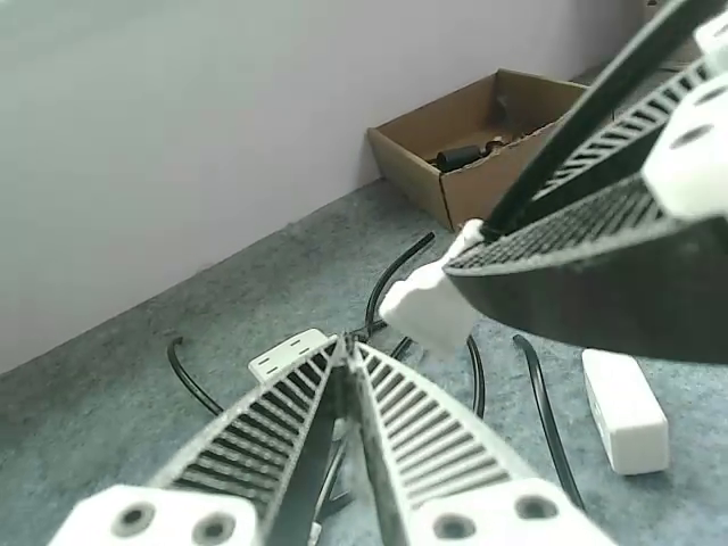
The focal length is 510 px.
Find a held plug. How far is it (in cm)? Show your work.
Position in the image: (429, 303)
Endpoints: (427, 264), (476, 321)
Apparent span = sqrt((476 - 427)**2 + (321 - 264)**2) = 75 px
Actual span ~ 2.0 cm
Distance = focal length * actual span / apparent span = 510 * 2.0 / 75 = 13.6 cm
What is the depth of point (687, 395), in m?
0.228
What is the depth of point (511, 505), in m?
0.073
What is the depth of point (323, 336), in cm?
31.3
